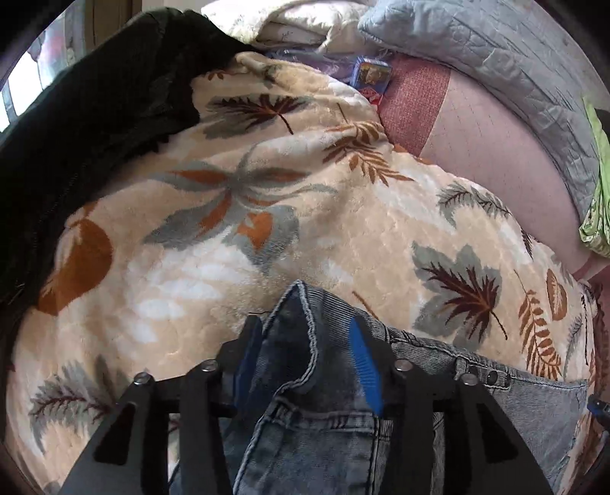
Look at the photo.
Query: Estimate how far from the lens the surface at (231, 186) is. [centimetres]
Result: Somewhere near 18.5 centimetres.
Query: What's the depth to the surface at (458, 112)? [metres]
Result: Its depth is about 0.265 metres.
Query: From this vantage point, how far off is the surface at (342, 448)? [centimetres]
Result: Its depth is about 9.7 centimetres.
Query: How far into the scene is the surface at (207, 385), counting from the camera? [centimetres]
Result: Maybe 6.5 centimetres.
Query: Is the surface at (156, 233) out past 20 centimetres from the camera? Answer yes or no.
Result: no
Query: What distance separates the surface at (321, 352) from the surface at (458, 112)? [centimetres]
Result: 41.0 centimetres
